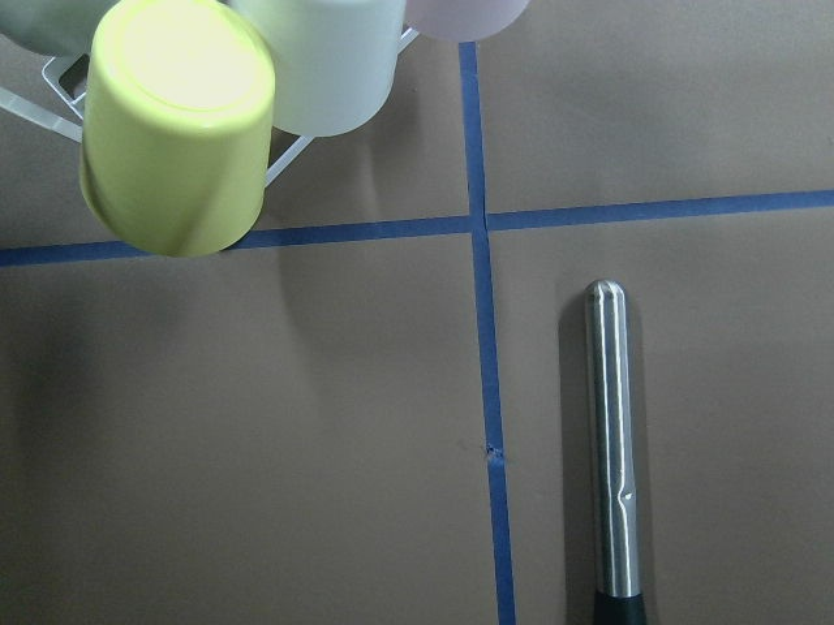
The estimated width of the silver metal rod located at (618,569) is two centimetres.
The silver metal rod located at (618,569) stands two centimetres high.
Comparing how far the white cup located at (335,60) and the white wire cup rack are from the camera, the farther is the white wire cup rack.
